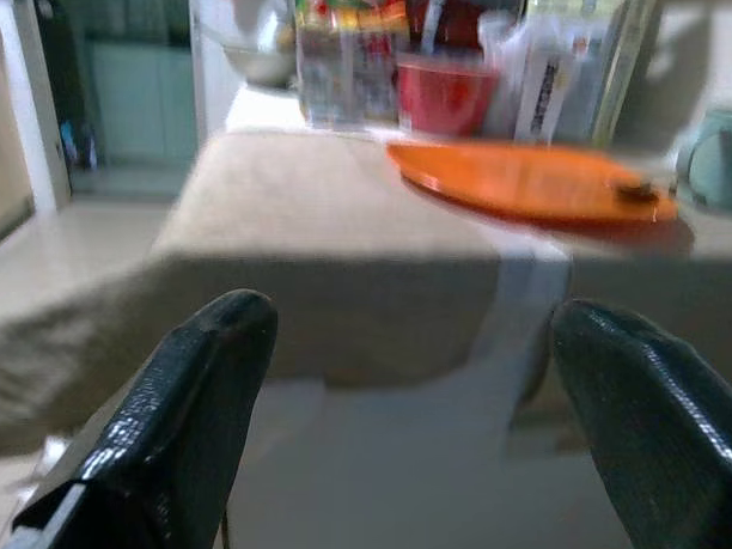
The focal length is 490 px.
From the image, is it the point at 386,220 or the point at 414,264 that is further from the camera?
the point at 386,220

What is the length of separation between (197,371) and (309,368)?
0.707 feet

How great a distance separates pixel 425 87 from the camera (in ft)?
1.863

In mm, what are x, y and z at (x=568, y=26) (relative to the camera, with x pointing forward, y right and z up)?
(598, 253, 308)

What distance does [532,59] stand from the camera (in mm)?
547

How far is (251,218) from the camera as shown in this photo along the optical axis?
0.287 m

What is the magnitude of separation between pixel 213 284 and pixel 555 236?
0.208 metres

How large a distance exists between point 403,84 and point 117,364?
473mm

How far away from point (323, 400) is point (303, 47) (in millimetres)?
493

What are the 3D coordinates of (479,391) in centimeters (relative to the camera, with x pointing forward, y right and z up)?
(34.1, 7.9, -8.3)

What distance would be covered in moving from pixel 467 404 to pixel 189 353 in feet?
0.998

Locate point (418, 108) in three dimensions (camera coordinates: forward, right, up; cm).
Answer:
(58.6, 6.3, 20.0)

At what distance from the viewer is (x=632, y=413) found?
0.073 metres

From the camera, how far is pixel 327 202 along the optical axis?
327 millimetres

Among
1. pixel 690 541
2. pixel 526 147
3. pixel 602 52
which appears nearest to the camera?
pixel 690 541

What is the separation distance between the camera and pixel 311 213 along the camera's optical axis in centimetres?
30.5

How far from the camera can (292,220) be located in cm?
29.1

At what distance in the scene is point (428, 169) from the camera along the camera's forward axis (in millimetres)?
398

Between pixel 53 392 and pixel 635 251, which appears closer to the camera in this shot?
pixel 53 392

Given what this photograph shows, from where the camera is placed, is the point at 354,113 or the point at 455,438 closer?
the point at 455,438

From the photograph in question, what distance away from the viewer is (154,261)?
9.65 inches

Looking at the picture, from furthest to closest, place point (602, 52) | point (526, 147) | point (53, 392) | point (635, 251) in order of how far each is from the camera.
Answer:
point (602, 52)
point (526, 147)
point (635, 251)
point (53, 392)

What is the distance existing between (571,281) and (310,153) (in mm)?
262
